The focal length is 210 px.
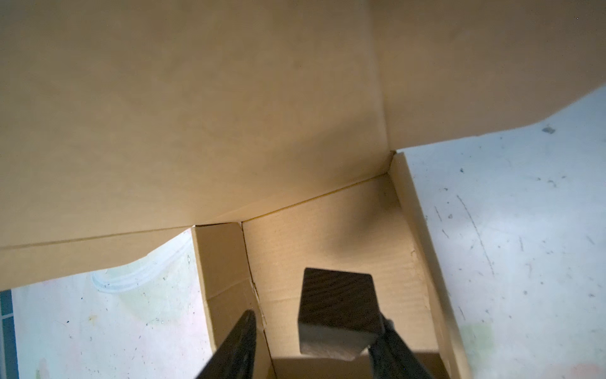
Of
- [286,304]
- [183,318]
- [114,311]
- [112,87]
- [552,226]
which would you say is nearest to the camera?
[112,87]

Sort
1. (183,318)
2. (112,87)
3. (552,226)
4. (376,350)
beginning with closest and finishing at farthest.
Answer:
(112,87), (376,350), (552,226), (183,318)

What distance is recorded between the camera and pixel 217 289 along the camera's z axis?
164 mm

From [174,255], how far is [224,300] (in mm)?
120

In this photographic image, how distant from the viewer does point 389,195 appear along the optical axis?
15.8cm

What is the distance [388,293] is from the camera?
0.16 meters

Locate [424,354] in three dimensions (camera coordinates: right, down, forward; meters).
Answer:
(0.082, 0.102, 0.148)

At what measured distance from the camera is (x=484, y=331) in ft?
0.45

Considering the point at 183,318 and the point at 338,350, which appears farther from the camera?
the point at 183,318

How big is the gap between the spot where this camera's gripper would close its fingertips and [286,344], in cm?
11.9

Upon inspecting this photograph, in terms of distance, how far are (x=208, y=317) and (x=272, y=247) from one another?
6.9 cm

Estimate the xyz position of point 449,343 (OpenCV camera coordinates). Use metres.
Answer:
(0.071, 0.067, 0.105)

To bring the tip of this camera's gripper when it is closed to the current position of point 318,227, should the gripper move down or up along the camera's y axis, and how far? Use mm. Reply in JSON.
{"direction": "up", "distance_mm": 27}

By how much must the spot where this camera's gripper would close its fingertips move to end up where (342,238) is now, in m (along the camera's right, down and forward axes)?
(0.029, -0.019, 0.076)

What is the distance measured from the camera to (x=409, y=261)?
15.3 cm

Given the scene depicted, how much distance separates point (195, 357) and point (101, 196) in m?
0.24

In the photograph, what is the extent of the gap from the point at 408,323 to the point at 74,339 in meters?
0.49

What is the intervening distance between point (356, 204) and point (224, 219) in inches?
4.19

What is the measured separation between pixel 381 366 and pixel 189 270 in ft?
0.74

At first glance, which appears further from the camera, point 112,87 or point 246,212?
point 246,212

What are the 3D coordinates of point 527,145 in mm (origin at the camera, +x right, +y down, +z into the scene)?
(135, -29, 129)

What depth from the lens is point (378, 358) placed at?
0.258 ft

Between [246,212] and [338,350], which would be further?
[246,212]

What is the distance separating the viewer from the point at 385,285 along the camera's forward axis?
158mm

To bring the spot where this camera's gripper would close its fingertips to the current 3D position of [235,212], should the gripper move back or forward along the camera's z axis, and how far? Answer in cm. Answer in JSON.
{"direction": "forward", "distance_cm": 6.5}

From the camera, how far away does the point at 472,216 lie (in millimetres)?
139

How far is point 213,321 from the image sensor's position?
0.15m
